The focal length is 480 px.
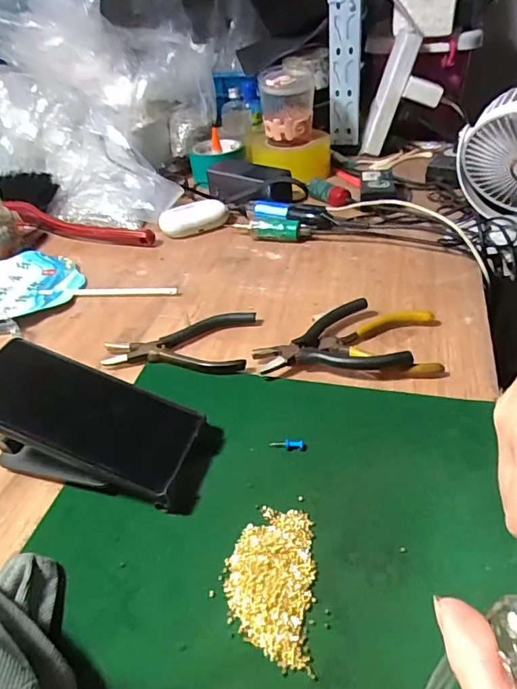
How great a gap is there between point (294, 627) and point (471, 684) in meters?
0.166

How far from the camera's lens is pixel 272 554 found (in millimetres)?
294

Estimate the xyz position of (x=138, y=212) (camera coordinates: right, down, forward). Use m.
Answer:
(-0.164, -0.180, 0.657)

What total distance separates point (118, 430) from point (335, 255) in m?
0.335

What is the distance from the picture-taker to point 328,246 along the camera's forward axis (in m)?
0.593

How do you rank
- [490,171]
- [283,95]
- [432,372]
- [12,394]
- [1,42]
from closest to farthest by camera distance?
[12,394], [432,372], [490,171], [283,95], [1,42]

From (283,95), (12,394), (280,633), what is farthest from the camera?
(283,95)

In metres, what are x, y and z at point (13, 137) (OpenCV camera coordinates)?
(-0.380, -0.322, 0.747)

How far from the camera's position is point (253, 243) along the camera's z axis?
0.623m

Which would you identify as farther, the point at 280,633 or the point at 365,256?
the point at 365,256

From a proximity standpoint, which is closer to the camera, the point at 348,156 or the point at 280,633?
the point at 280,633

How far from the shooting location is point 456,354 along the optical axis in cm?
42.4

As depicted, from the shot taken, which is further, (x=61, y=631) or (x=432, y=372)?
(x=432, y=372)

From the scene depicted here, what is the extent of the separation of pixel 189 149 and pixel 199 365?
1.777ft

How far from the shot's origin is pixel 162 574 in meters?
0.297

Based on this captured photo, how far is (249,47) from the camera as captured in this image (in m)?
0.869

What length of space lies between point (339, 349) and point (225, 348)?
4.21 inches

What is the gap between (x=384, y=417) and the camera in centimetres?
37.0

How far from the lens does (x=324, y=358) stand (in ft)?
1.344

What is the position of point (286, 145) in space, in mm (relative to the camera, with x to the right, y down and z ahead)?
(44, -309, 747)

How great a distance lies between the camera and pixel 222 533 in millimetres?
313

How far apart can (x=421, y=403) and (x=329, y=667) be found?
0.653 feet

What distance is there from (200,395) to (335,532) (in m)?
0.166
